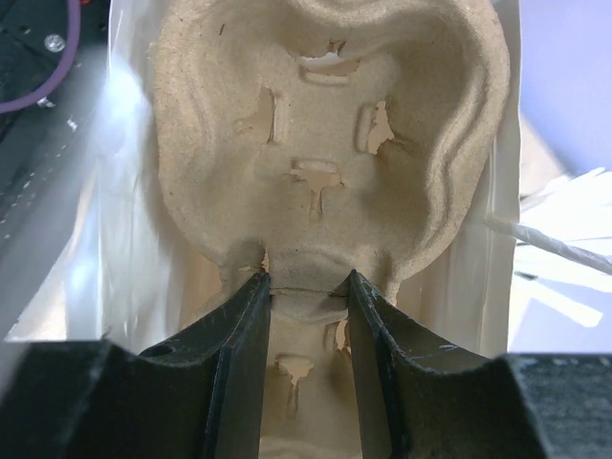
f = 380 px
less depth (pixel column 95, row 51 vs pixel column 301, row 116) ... pixel column 301, row 116
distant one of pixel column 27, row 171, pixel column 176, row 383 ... pixel column 27, row 171
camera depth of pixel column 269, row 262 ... 13.8 centimetres
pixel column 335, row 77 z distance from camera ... 13.1 centimetres
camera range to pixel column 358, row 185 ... 14.6 centimetres
